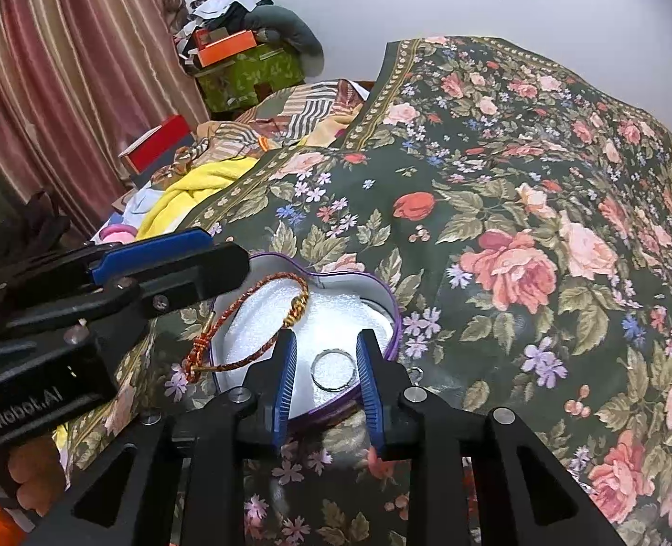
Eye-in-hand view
- I'd like the distance from the camera to the spot at pixel (353, 38).
- 113.3 centimetres.
- The spot at pixel (407, 97) and the spot at pixel (347, 363): which is further from the camera?
- The spot at pixel (407, 97).
- What is the true 3D distance from the spot at pixel (265, 335) to the spot at pixel (407, 97)?
- 43.4 centimetres.
- Let me check the distance from the spot at pixel (244, 101) to the spot at pixel (349, 479).
- 155.5 centimetres.
